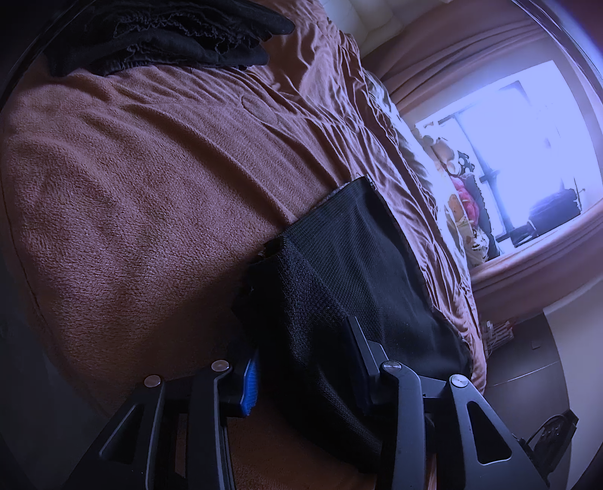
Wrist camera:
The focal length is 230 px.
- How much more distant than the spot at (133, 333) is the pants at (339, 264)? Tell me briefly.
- By about 12.0 cm.
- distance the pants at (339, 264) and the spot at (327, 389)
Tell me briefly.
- Estimated: 11.4 cm.
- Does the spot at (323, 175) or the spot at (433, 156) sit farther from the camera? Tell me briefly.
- The spot at (433, 156).
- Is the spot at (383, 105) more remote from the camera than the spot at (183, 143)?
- yes
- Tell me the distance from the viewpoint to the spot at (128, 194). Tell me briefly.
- The spot at (128, 194) sits about 9.0 cm away.
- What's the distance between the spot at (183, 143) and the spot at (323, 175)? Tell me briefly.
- Around 16.6 cm, point to point.
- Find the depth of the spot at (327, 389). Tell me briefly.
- 9.8 cm or so.
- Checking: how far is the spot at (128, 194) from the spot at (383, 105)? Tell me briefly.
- approx 111.5 cm
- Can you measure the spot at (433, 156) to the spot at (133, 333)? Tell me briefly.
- ~174.7 cm
